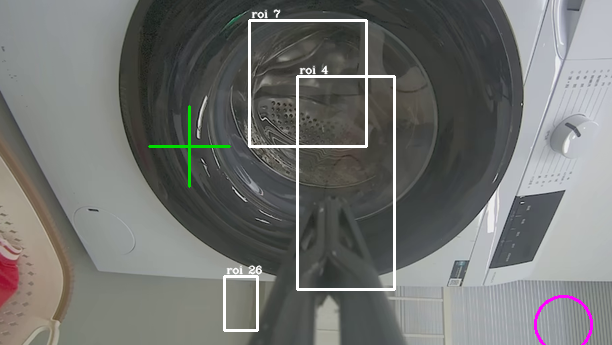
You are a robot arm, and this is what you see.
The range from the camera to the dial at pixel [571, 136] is 41 centimeters.
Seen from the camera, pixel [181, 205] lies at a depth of 49 centimeters.
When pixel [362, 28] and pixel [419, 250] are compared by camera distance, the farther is pixel [419, 250].
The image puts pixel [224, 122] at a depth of 50 centimeters.
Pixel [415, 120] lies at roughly 45 centimeters from the camera.
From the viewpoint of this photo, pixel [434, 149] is 44 centimeters away.
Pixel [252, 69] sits 48 centimeters from the camera.
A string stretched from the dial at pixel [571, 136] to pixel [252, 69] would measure 44 centimeters.
